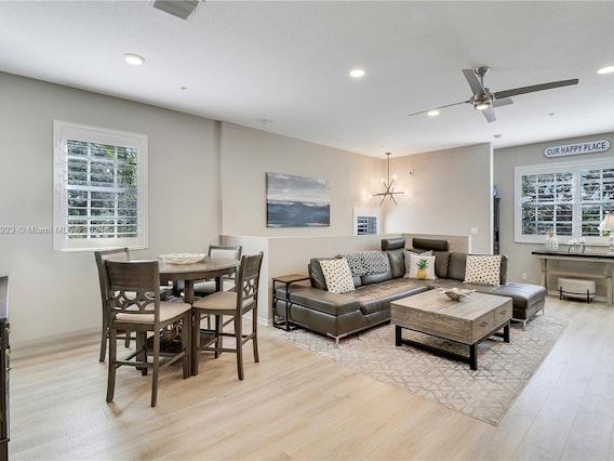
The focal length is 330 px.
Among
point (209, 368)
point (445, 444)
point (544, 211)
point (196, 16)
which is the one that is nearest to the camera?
point (445, 444)

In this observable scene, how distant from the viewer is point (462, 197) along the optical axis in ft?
21.4

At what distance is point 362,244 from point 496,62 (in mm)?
3232

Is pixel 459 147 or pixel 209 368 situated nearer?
pixel 209 368

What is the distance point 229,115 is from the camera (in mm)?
4742

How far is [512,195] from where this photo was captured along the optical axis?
6698 millimetres

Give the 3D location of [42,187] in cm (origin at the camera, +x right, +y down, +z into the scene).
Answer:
(-287, -46, 364)

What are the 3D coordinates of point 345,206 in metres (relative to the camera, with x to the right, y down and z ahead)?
(0.82, -0.52, 7.10)

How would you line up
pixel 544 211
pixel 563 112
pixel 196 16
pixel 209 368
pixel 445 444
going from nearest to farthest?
pixel 445 444
pixel 196 16
pixel 209 368
pixel 563 112
pixel 544 211

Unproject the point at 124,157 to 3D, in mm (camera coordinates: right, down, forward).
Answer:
(-2293, -919, 4219)

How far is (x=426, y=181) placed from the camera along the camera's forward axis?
23.2 feet

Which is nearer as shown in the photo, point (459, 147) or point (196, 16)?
point (196, 16)

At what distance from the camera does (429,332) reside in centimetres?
328

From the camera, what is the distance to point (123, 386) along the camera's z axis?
2.72 m

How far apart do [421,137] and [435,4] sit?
3817 millimetres

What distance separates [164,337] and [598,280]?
22.7 feet

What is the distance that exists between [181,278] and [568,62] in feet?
13.0

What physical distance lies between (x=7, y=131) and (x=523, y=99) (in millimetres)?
5748

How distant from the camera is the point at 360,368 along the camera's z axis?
10.1ft

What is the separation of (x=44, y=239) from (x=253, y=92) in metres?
2.82

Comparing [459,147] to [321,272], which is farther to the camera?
[459,147]

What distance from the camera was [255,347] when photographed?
318cm

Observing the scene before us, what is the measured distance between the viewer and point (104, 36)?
8.74ft
